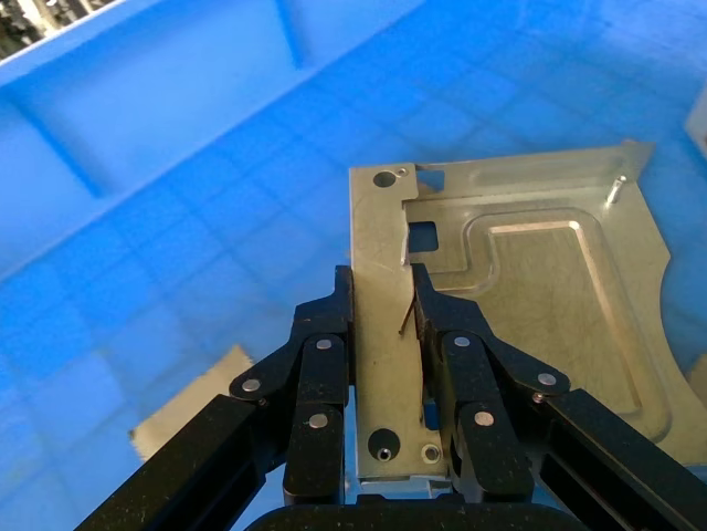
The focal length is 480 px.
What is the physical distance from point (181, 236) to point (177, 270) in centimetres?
2.2

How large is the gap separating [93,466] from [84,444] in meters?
0.011

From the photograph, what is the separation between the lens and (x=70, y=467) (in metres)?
0.189

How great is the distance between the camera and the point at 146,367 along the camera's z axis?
0.208 metres

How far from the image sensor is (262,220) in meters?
0.248

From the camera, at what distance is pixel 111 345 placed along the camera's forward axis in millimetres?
218

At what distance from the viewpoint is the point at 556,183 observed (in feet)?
0.715

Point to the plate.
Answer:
(529, 320)

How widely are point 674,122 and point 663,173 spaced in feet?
0.124

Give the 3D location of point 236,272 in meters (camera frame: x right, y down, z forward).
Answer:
(-0.056, 0.004, 0.231)

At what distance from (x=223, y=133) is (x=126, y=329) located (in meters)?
0.134

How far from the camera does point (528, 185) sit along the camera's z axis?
0.716 ft

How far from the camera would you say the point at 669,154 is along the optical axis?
0.766 ft

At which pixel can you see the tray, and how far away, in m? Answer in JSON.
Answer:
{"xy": [99, 221], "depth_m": 0.267}

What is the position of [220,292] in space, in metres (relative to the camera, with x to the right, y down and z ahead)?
(-0.063, 0.013, 0.225)

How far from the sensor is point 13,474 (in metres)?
0.191

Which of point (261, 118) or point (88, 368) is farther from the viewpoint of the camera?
point (261, 118)

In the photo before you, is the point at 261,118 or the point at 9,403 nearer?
the point at 9,403
